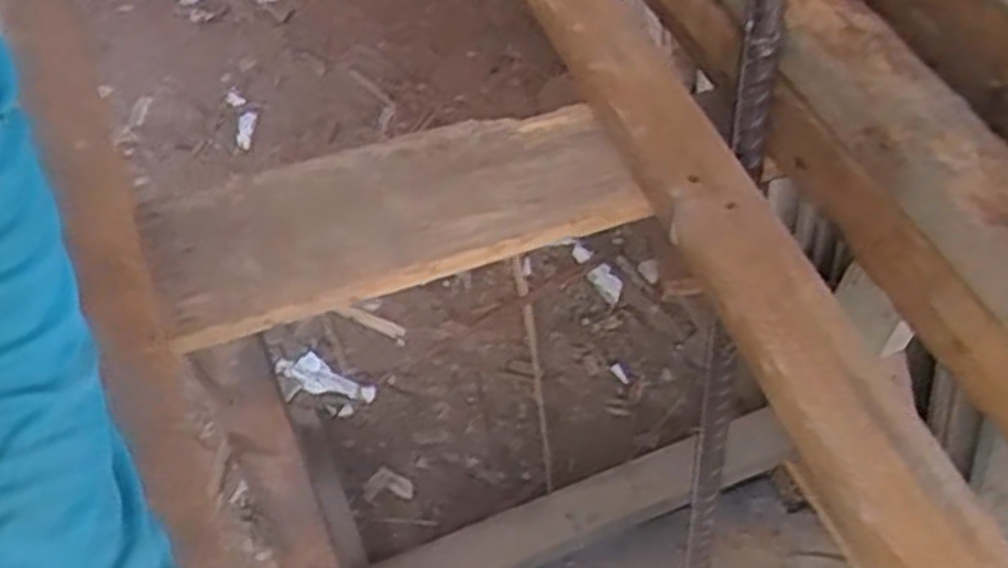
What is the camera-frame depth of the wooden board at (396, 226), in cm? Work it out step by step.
Edges: (159, 284), (610, 149)
Actual size across the view ≈ 33.6 cm
Size in pixels = sqrt((610 - 159)^2 + (284 - 149)^2) = 471 px
Focal length ≈ 920 px
Depth = focal length * actual size / size in pixels = 920 * 33.6 / 471 = 65.6 cm
